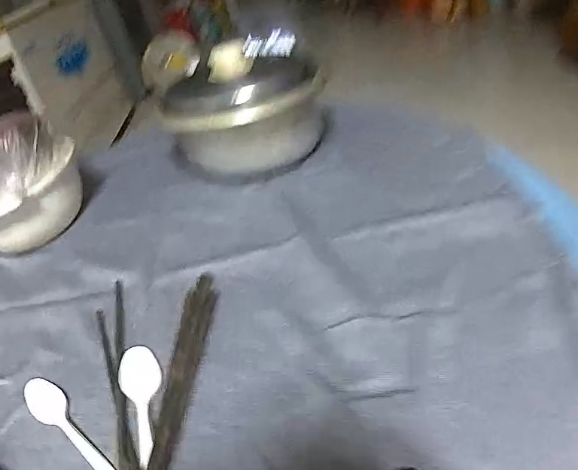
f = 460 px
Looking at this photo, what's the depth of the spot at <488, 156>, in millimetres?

528 millimetres

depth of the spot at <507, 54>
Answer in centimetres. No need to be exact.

273 centimetres

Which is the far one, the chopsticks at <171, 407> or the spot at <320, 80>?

the spot at <320, 80>

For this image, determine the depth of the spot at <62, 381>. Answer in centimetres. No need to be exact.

35 centimetres

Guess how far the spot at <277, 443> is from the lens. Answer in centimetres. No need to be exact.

28 centimetres

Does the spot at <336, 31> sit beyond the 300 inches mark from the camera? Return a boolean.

false

